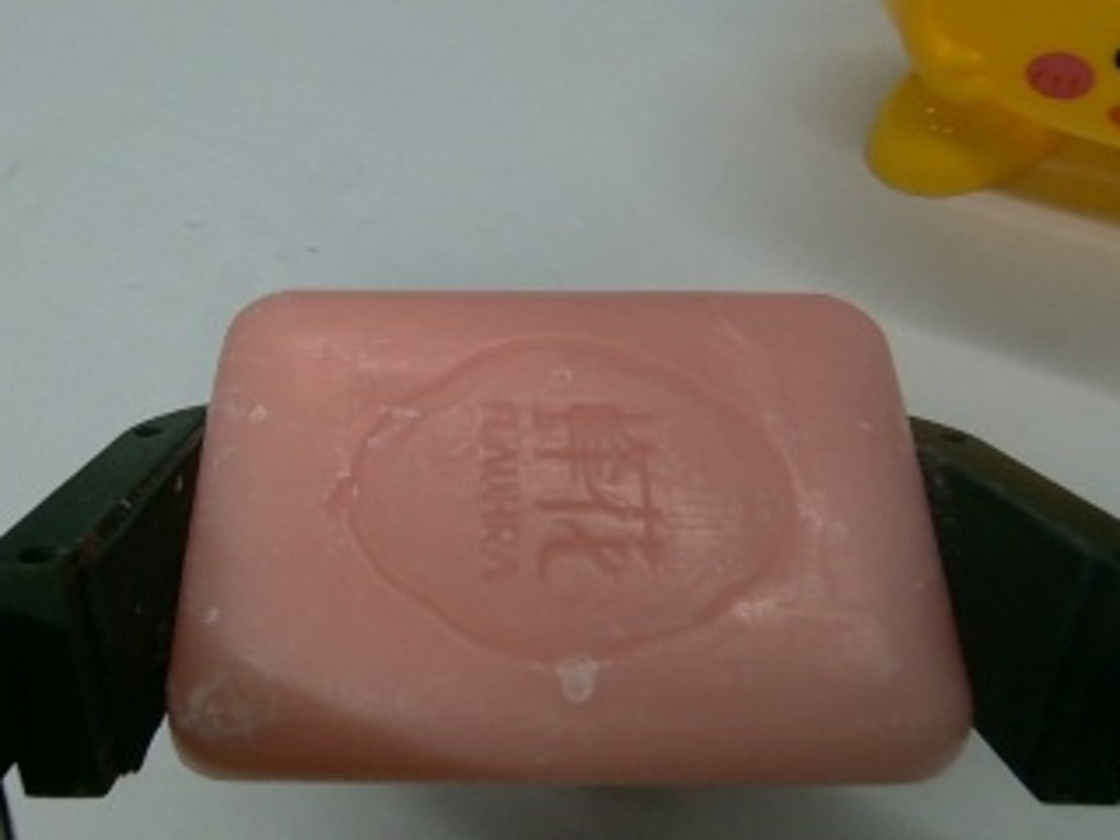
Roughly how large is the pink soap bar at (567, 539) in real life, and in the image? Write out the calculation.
Actual size ≈ 7.6 cm
Edges: (190, 539), (932, 539)
Size in pixels = 932 − 190 = 742 px
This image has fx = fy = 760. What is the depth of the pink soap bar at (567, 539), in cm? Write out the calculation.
Depth = focal length × actual size / size in pixels = 760 × 7.6 / 742 = 7.8 cm
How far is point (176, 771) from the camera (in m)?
0.138
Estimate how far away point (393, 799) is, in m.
0.129
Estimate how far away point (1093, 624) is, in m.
0.065
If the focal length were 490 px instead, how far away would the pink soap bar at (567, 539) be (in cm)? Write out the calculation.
Depth = focal length × actual size / size in pixels = 490 × 7.6 / 742 = 5.0 cm
